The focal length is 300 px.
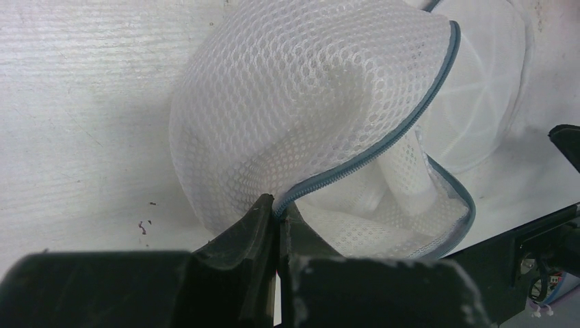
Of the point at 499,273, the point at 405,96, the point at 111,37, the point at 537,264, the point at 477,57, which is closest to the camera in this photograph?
the point at 405,96

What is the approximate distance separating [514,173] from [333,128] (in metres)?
0.307

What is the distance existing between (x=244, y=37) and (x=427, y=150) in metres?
0.186

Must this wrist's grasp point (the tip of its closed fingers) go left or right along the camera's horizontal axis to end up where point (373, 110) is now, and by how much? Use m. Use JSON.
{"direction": "right", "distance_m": 0.040}

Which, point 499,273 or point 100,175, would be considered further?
point 499,273

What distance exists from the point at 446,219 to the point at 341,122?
0.134 metres

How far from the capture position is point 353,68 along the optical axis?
0.416 ft

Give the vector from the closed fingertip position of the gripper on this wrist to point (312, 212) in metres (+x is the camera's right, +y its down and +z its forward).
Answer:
(0.022, 0.014, 0.056)

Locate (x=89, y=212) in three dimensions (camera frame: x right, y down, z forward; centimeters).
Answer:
(-11.0, 2.5, 16.1)

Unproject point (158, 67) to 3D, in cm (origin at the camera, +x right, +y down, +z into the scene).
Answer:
(-7.0, -5.4, 15.9)

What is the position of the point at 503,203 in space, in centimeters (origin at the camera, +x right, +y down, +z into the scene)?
(24.4, 4.0, 33.2)

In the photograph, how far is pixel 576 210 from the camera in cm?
41.6

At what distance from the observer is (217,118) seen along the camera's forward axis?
5.88 inches

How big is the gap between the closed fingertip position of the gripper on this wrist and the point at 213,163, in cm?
4.0

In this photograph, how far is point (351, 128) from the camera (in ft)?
0.406

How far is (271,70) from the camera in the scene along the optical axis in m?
0.138

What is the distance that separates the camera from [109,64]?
0.491 feet

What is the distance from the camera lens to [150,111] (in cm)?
16.3

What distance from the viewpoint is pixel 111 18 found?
0.145 meters

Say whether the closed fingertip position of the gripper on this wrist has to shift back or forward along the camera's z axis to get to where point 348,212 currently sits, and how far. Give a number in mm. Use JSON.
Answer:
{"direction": "forward", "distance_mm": 73}

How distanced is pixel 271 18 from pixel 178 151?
0.282 feet

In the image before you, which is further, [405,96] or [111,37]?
[111,37]

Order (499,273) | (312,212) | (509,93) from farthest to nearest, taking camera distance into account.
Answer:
1. (499,273)
2. (509,93)
3. (312,212)

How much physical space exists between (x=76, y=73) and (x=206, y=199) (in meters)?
0.090

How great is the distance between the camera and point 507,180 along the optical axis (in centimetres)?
32.5

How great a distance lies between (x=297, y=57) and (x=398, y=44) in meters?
0.044
